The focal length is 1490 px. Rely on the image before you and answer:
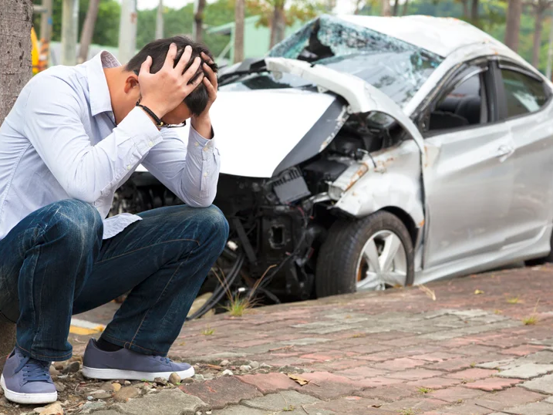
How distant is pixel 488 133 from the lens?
10.7m

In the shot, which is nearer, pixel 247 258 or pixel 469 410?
pixel 469 410

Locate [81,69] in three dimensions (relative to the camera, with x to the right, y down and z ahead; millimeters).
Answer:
(-672, -477, 5125)

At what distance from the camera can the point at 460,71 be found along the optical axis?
34.3 ft

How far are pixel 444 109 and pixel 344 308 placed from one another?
8.26ft

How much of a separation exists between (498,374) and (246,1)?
46.6 meters

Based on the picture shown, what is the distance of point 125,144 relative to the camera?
4771 millimetres

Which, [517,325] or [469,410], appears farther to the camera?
[517,325]

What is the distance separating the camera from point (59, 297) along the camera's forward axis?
476cm

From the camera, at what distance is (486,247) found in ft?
35.4

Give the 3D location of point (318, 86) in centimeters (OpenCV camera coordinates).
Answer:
(26, -75, 926)

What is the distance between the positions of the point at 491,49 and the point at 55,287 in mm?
6951

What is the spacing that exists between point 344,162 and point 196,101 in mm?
3929

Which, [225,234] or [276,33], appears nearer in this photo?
[225,234]

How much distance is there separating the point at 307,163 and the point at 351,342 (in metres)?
1.92

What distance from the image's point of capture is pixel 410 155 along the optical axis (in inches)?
374

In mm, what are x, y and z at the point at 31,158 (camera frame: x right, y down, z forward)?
(-813, -162, 4936)

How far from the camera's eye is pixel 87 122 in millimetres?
5050

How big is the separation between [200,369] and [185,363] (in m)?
0.26

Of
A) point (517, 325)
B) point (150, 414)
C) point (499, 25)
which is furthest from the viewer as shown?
point (499, 25)

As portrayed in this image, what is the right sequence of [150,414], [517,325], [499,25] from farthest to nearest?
[499,25] > [517,325] > [150,414]

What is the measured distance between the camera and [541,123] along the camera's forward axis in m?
11.6

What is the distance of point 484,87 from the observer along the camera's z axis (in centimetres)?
1095
